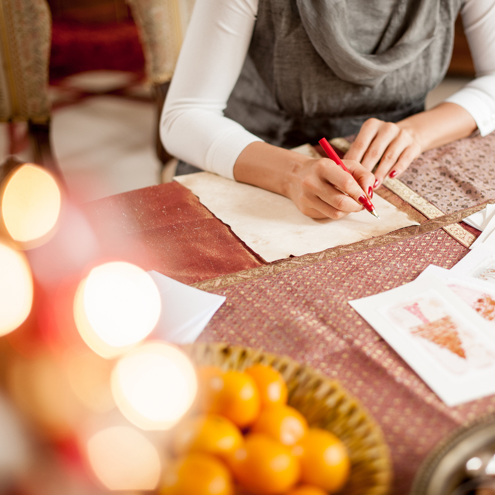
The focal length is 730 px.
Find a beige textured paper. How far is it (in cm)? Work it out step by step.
Location: (284, 218)
Endpoints: (176, 179), (412, 224)
Apparent size = √((412 - 176)² + (224 - 179)²) = 240 px
Actual size ≈ 31.0 cm
Distance from the camera = focal length · actual size / apparent size = 730 · 31.0 / 240 = 94.3 cm
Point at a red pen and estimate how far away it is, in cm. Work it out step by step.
Location: (340, 163)
Endpoints: (321, 139), (377, 218)
Apparent size = √((377 - 321)² + (218 - 139)²) = 97 px
Actual size ≈ 13.1 cm
Distance from the camera = focal length · actual size / apparent size = 730 · 13.1 / 97 = 98.6 cm
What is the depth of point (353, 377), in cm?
68.0
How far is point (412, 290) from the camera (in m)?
0.78
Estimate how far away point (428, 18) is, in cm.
118.2
